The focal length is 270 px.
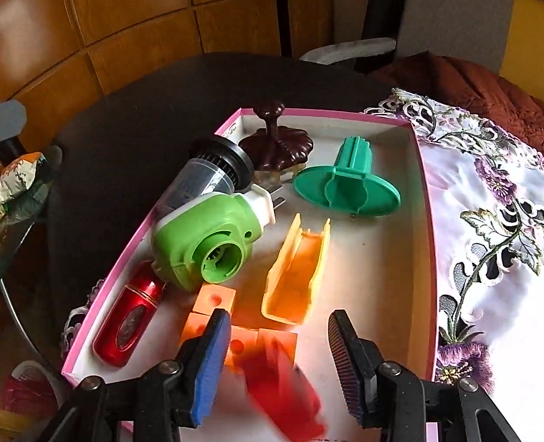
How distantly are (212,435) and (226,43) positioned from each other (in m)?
1.107

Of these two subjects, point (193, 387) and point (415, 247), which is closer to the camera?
point (193, 387)

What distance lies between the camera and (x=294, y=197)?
8.51 inches

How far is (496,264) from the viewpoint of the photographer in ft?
0.519

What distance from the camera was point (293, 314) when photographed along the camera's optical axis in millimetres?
136

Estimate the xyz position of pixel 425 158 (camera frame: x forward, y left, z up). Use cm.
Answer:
(23.6, -15.3, 6.6)

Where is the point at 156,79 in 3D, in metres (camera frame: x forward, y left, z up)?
(0.575, 0.290, 0.364)

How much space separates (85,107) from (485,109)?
3.391ft

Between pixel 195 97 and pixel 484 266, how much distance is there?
46.1 centimetres

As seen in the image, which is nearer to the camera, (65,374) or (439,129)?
(65,374)

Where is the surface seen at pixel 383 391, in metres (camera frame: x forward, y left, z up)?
(0.063, -0.033, -0.049)

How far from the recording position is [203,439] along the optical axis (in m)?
0.105

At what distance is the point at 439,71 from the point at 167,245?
0.712 meters

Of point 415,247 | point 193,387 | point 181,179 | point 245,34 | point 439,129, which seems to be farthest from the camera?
point 245,34

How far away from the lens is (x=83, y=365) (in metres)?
0.119

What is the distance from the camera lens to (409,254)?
0.545ft

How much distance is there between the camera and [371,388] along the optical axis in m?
0.064

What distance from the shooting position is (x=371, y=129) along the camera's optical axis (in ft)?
0.827

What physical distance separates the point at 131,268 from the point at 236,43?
1031mm

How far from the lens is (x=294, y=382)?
100 millimetres

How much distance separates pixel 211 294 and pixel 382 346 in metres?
0.100

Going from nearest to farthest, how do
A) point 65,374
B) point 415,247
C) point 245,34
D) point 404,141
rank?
point 65,374 → point 415,247 → point 404,141 → point 245,34
